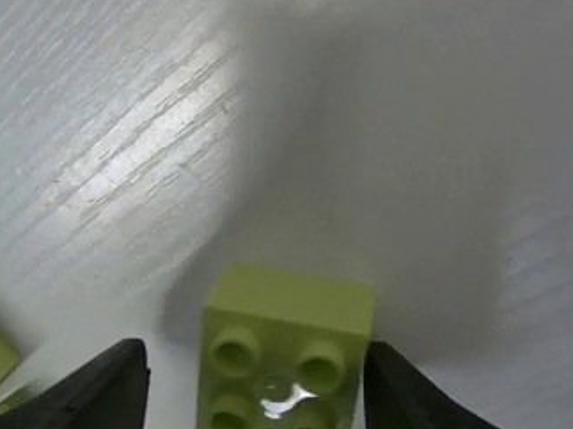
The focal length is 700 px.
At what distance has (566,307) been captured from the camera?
5.33 inches

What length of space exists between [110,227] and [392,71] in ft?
0.216

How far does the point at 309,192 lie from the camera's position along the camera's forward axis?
0.446 ft

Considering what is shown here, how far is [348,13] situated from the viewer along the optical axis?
0.123 metres

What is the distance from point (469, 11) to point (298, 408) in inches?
3.02

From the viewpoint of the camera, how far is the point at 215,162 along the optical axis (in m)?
0.137

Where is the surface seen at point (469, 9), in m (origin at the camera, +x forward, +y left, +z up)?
(0.119, -0.030, 0.034)

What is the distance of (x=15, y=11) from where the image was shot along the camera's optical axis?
5.23 inches

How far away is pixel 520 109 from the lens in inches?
4.86

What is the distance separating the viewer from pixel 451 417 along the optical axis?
0.098 m

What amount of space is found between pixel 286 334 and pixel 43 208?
0.061 meters

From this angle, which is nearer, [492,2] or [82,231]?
[492,2]

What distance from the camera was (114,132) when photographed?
138 millimetres

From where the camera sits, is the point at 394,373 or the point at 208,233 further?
the point at 208,233

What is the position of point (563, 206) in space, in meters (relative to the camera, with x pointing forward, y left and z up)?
(0.128, -0.051, 0.001)

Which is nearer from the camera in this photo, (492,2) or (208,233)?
(492,2)

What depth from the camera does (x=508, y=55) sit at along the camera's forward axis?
121 mm

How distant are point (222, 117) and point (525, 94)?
5.5cm

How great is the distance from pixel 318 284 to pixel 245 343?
0.88 inches

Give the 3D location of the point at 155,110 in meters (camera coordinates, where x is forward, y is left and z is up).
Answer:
(0.135, 0.025, 0.020)

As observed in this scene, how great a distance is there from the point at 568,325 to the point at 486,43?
5.8cm
